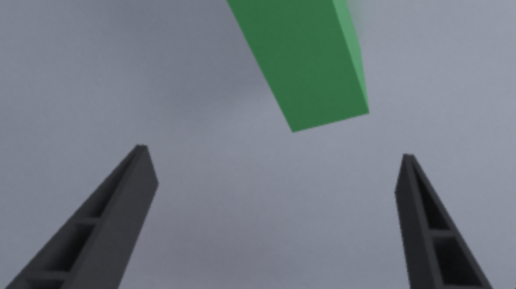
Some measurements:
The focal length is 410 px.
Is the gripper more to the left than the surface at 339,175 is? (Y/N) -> Y.
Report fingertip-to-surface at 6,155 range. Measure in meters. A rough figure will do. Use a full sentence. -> The Euclidean distance from the gripper fingertips to the surface at 6,155 is 0.27m.
